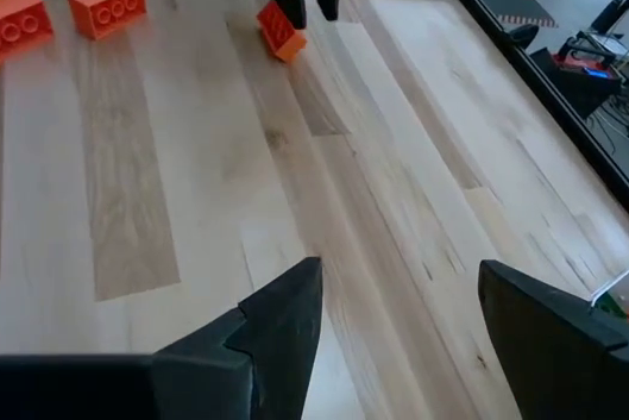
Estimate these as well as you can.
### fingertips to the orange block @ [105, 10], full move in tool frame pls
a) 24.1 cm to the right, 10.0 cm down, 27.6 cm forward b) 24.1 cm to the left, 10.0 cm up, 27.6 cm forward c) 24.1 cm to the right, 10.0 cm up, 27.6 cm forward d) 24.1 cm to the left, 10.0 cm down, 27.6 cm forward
b

